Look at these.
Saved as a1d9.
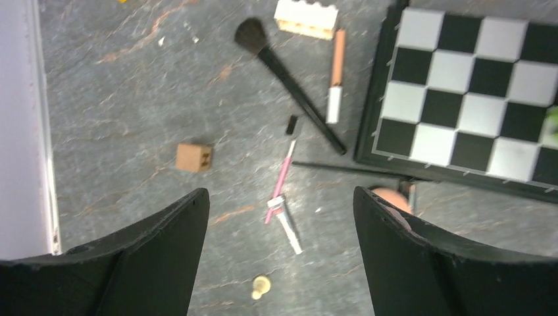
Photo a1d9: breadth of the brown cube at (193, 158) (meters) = 0.041
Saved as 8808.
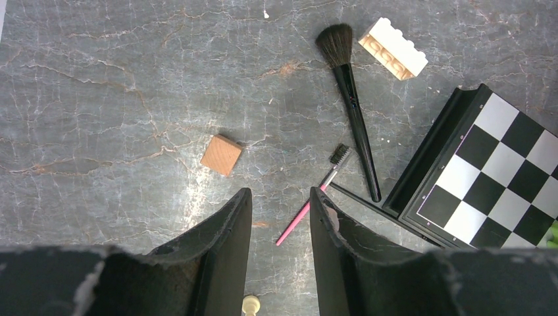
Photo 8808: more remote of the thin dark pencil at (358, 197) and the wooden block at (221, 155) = thin dark pencil
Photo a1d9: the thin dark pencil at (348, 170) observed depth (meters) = 0.324
